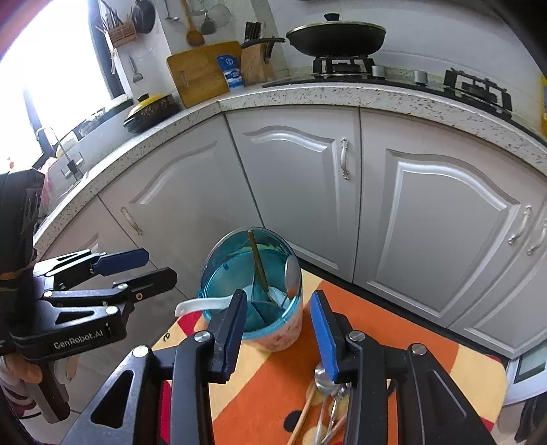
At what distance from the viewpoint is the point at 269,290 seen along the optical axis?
0.27m

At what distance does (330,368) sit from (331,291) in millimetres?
268

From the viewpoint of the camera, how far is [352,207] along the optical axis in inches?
21.33

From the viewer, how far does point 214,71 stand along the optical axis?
678 millimetres

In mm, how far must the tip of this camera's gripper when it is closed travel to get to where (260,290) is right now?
139

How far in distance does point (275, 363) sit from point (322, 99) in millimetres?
480

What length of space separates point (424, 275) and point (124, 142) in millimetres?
1342

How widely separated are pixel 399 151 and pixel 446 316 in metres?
0.58

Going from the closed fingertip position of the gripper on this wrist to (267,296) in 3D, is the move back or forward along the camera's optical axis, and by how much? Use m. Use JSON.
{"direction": "forward", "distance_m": 0.134}

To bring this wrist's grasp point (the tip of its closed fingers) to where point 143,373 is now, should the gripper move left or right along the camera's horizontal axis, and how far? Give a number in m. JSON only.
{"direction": "left", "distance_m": 0.048}

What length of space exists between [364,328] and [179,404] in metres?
0.29

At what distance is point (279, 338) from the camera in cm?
21.7

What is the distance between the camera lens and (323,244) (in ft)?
2.51

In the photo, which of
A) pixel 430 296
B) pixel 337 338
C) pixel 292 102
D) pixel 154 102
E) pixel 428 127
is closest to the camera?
pixel 337 338

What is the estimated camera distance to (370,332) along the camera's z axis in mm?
264

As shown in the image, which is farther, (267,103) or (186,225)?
(186,225)

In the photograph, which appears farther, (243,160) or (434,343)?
(243,160)

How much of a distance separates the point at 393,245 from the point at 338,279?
1.227 feet

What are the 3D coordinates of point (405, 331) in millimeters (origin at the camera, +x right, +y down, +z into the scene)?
(192, 130, 246)

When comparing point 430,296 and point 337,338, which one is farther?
point 430,296

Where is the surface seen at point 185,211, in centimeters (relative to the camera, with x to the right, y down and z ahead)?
(-29.4, -10.2, 64.1)

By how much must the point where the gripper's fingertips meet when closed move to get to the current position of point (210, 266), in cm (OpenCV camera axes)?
(-8.1, -0.7, 11.9)

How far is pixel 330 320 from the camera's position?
0.09 m

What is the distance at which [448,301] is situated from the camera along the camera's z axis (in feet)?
1.58

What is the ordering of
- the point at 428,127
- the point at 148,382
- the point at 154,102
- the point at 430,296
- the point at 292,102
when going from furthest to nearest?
the point at 154,102 → the point at 430,296 → the point at 292,102 → the point at 428,127 → the point at 148,382

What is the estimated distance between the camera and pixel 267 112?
486mm

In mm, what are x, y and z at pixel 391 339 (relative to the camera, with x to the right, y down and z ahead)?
(168, 138, 248)
